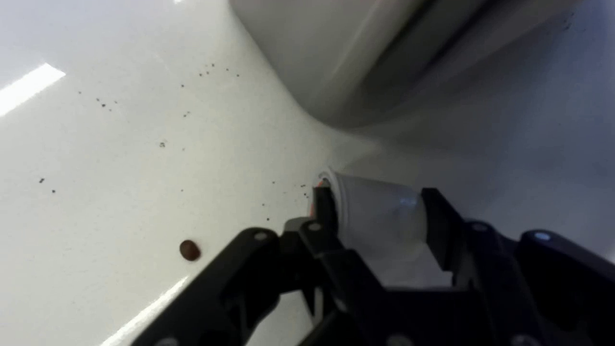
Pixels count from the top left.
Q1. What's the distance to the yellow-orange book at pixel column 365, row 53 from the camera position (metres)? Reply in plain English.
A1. The camera can't see the yellow-orange book from here.

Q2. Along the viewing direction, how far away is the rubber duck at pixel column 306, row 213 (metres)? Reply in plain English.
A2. I can't see the rubber duck here.

